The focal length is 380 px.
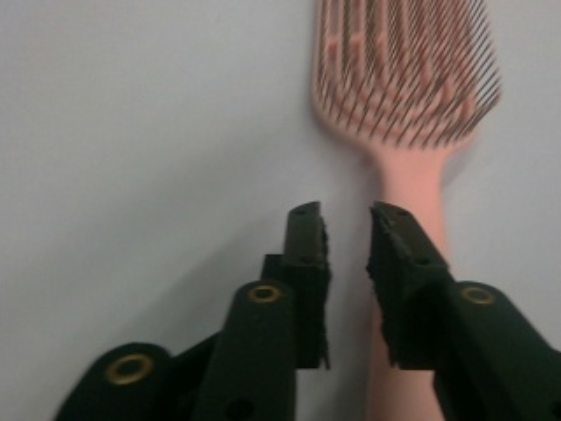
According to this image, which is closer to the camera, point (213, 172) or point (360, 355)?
point (360, 355)

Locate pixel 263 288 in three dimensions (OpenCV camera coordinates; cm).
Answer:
(-0.3, 1.5, 7.5)

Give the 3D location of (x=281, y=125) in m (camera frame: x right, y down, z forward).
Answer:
(0.001, -0.036, 0.164)

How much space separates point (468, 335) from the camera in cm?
5.8

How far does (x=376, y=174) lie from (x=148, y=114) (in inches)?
3.89

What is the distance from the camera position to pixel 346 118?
15.4 centimetres

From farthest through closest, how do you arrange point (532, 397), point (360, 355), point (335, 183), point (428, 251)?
1. point (335, 183)
2. point (360, 355)
3. point (428, 251)
4. point (532, 397)

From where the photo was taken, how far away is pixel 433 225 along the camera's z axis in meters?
0.13

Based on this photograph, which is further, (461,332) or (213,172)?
(213,172)

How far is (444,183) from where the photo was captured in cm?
15.5

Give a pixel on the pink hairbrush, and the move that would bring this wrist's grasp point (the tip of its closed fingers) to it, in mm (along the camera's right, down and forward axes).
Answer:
[407, 79], offset (34, -63, 44)

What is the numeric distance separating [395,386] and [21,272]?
13.3 centimetres

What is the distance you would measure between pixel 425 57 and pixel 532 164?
67mm

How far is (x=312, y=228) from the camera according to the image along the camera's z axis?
93mm

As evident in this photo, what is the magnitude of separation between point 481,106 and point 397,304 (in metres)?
0.13

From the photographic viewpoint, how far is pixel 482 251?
146mm

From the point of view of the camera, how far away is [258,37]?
179mm

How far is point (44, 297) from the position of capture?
0.14m
